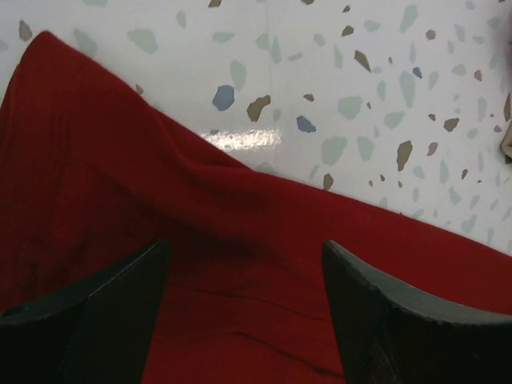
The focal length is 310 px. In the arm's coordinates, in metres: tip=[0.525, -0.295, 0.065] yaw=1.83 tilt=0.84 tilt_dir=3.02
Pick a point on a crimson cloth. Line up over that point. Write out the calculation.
Crimson cloth: pixel (104, 176)
Where the gripper would land: (226, 234)
Offset right in the picture ≈ -0.061 m
Offset up in the picture ≈ 0.032 m
Picture right, in the arm's axes = (cos(yaw), sin(yaw)) = (cos(1.83), sin(1.83)) = (-0.256, 0.967)
Picture up, in the arm's axes = (-sin(yaw), cos(yaw)) = (-0.967, -0.256)
Move = offset right × picture right + offset up × picture up = -0.061 × (-0.256, 0.967) + 0.032 × (-0.967, -0.256) = (-0.015, -0.067) m
Goal = tip + move = (0.525, -0.295) + (-0.015, -0.067) = (0.510, -0.362) m
Length of the move = √((-0.015)² + (-0.067)²) = 0.069 m
Lined up before moving (within 0.02 m)? 0.069 ≥ 0.02, so no
